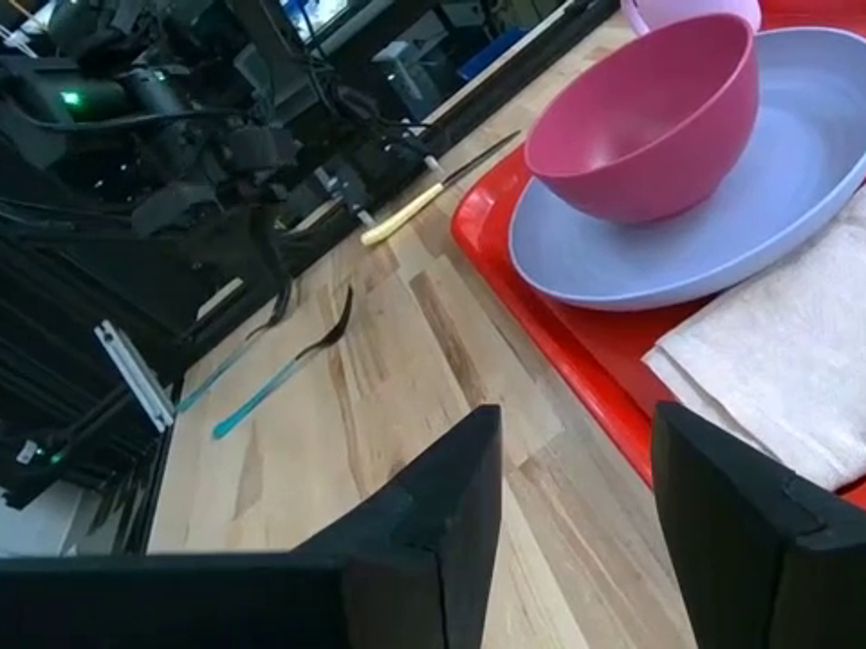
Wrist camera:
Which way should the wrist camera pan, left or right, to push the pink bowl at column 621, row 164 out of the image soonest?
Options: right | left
left
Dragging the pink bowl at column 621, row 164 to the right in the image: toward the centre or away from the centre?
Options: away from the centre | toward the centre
away from the centre
